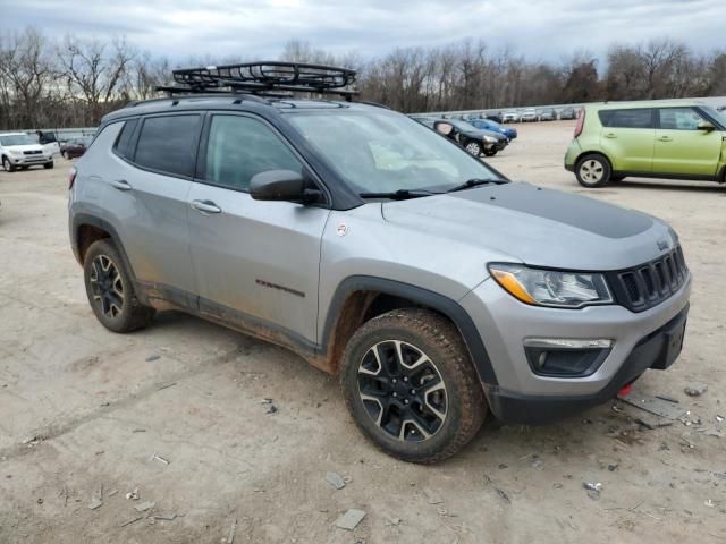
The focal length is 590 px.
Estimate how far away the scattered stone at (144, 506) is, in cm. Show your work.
Edge pixels: (134, 508), (155, 504)
True span: about 9.5 cm
Apparent span = sqrt((155 - 134)^2 + (508 - 504)^2) = 21 px
Distance from the camera = focal length * true span / apparent span = 590 * 9.5 / 21 = 266.9 cm
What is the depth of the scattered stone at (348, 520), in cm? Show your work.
Edge pixels: (358, 509), (341, 528)
True span: about 11.4 cm
Apparent span = sqrt((358 - 341)^2 + (528 - 509)^2) = 25 px
Distance from the camera = focal length * true span / apparent span = 590 * 11.4 / 25 = 269.0 cm
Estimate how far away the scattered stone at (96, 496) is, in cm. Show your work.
Edge pixels: (100, 485), (92, 509)
True span: about 11.6 cm
Apparent span = sqrt((100 - 92)^2 + (509 - 485)^2) = 25 px
Distance from the camera = focal length * true span / apparent span = 590 * 11.6 / 25 = 273.8 cm
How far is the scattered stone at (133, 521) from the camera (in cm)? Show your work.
Edge pixels: (120, 525), (144, 517)
True span: about 11.2 cm
Apparent span = sqrt((144 - 120)^2 + (525 - 517)^2) = 25 px
Distance from the camera = focal length * true span / apparent span = 590 * 11.2 / 25 = 264.3 cm
